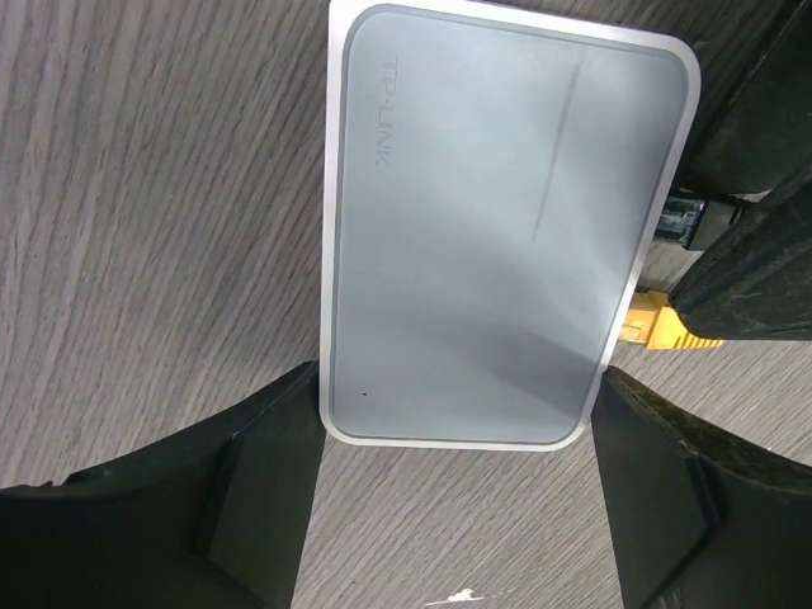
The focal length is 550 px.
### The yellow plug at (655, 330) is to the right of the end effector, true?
yes

